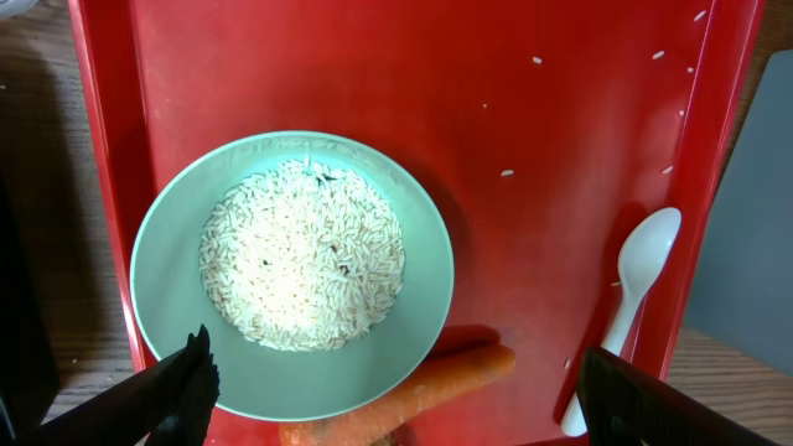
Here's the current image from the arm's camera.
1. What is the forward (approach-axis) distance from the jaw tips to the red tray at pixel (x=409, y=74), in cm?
12.5 cm
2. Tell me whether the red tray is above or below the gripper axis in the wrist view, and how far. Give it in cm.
up: 5.3 cm
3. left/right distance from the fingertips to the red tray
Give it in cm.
right: 0.6 cm
